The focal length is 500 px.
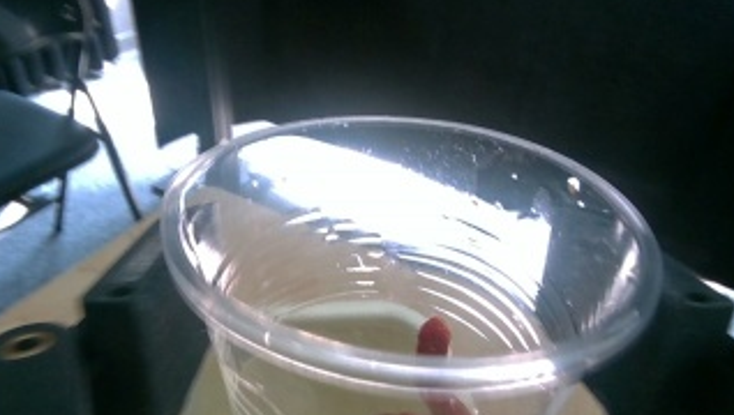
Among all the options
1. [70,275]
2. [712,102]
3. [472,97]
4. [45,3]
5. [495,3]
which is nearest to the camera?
[70,275]

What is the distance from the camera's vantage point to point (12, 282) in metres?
1.151

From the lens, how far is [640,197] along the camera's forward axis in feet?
3.604

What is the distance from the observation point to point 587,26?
1021 millimetres

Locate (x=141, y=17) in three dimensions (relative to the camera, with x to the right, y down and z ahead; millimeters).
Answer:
(-553, -468, 1207)

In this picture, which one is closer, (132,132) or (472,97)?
(472,97)

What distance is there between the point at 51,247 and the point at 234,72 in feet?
2.209

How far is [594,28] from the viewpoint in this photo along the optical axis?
1.017 meters

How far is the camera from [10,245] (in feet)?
4.090

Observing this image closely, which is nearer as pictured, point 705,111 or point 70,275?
point 70,275

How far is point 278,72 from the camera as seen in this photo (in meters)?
1.440

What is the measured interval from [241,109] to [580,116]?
35.20 inches

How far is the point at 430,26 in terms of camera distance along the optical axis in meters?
1.175

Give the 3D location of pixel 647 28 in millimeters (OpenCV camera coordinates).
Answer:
(520, -333, 974)

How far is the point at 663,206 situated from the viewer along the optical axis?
1083 millimetres

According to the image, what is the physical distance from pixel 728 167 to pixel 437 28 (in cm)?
64.8

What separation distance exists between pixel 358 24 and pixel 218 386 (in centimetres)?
108.6

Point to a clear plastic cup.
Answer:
[412,303]
